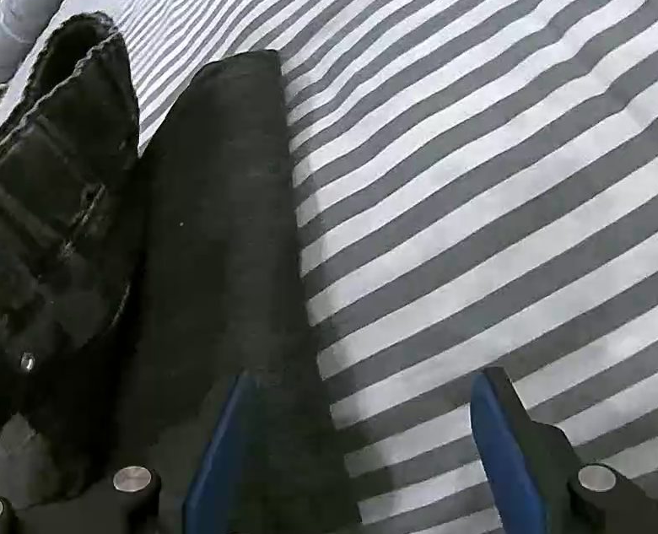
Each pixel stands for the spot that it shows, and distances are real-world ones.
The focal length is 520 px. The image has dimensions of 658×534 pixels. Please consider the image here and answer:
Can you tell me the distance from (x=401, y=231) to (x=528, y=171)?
43mm

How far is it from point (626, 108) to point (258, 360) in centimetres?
13.0

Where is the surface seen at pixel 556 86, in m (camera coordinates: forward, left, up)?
(0.140, -0.068, 0.054)

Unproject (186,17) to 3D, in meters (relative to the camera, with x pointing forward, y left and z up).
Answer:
(0.338, 0.106, 0.180)

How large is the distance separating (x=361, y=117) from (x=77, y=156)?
0.104 m

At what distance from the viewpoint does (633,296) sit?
0.110m

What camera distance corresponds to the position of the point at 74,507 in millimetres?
75

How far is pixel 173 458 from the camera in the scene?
8.6cm

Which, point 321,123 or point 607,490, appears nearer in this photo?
point 607,490

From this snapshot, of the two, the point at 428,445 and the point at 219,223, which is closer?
the point at 428,445

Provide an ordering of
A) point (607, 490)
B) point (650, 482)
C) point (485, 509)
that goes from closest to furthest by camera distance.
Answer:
1. point (607, 490)
2. point (650, 482)
3. point (485, 509)

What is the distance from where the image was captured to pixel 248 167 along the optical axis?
190 mm

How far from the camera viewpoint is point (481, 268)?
0.139 m

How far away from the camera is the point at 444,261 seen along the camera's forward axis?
0.147 m

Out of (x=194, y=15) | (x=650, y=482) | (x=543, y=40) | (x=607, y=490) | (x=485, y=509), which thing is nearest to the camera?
(x=607, y=490)

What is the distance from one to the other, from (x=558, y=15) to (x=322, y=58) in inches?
4.14

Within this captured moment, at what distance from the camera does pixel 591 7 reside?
13.8 centimetres

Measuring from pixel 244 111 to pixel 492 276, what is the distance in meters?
0.123

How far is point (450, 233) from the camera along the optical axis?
0.489 feet

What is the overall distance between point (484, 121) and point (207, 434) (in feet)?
0.394

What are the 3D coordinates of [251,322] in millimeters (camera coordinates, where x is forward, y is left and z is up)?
(162, 24, -17)

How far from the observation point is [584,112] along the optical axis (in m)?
0.131

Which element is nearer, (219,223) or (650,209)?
(650,209)
